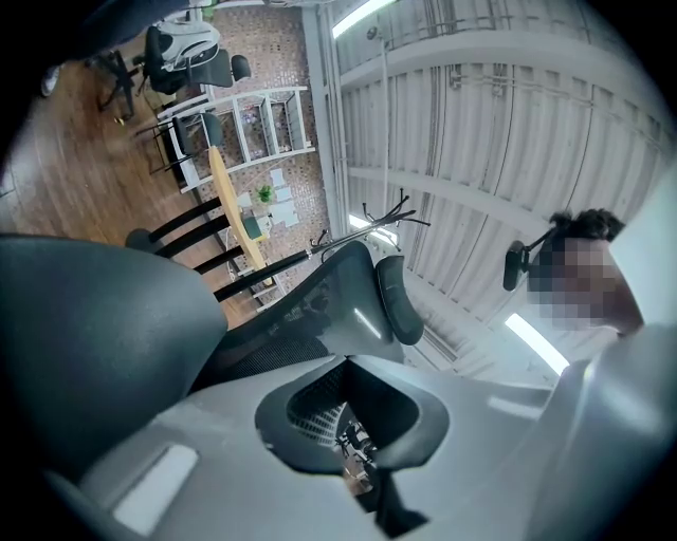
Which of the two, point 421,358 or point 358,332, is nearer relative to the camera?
point 358,332

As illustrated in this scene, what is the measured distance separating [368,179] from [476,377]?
4114 mm

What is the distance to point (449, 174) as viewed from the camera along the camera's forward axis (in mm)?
1484

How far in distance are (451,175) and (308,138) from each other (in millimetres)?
2326

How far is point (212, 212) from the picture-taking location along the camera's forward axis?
1.933 metres

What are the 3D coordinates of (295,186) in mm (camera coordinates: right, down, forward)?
(-826, -1538, 2597)

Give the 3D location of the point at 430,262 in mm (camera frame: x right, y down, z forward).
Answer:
(1370, -151, 2302)

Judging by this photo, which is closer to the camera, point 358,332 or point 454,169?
point 358,332

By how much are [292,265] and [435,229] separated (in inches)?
81.70

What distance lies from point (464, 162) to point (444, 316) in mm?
2070

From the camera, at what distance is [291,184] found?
8.330 feet

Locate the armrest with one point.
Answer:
(96, 339)

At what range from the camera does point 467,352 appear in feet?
7.121

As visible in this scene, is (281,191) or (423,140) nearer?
(423,140)

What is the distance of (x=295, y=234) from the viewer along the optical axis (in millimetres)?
3057

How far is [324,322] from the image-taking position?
363 millimetres

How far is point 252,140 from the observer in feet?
6.031

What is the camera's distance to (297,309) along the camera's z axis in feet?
1.056
